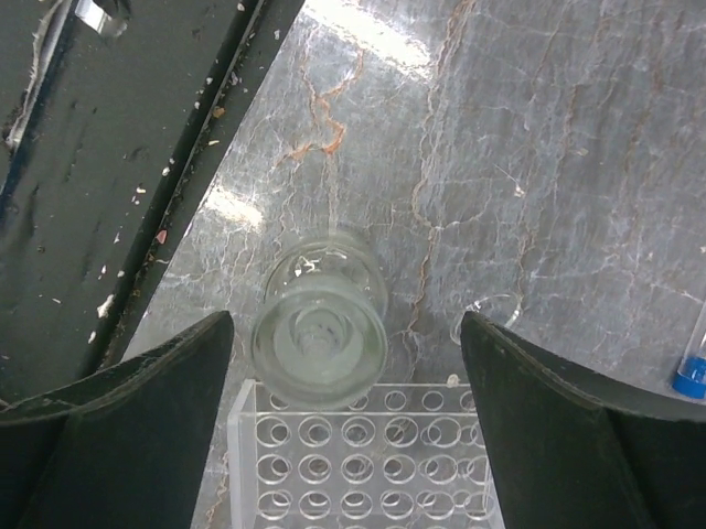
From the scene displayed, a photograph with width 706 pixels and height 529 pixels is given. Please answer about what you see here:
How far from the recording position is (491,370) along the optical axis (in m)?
0.12

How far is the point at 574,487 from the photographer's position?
0.08 metres

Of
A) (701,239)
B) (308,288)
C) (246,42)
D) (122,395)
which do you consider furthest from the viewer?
(701,239)

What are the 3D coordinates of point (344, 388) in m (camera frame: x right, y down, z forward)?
(-0.002, 0.034, 0.120)

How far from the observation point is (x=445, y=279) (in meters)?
0.21

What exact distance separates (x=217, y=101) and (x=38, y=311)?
0.13 metres

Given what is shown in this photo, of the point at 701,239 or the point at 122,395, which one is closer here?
the point at 122,395

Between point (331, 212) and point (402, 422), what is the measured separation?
104 mm

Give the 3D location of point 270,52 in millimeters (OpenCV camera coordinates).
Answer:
(-35, -92, 185)

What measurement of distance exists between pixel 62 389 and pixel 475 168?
0.17 meters

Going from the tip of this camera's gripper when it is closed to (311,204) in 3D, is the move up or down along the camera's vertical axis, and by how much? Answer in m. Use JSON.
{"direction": "up", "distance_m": 0.049}

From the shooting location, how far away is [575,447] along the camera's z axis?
0.08 metres

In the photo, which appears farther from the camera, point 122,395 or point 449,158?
point 449,158

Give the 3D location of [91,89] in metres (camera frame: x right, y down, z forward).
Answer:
(-0.112, -0.075, 0.183)

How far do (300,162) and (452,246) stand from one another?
8.0cm

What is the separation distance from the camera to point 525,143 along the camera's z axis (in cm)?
19.4

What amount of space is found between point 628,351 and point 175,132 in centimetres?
24.2

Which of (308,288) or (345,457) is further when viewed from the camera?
(345,457)

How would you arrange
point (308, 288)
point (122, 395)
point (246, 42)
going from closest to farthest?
1. point (122, 395)
2. point (308, 288)
3. point (246, 42)

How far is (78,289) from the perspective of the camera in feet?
0.67

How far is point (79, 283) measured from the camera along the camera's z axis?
202mm

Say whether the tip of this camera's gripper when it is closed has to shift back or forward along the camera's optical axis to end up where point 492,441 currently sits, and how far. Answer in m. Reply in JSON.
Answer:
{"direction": "back", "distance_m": 0.030}

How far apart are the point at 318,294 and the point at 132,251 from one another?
12.8 cm

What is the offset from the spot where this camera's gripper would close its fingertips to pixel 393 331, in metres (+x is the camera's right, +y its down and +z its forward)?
(0.023, 0.012, 0.063)

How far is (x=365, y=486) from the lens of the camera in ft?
0.65

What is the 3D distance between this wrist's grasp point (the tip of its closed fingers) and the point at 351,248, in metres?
0.06

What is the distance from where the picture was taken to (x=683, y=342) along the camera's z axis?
0.710 ft
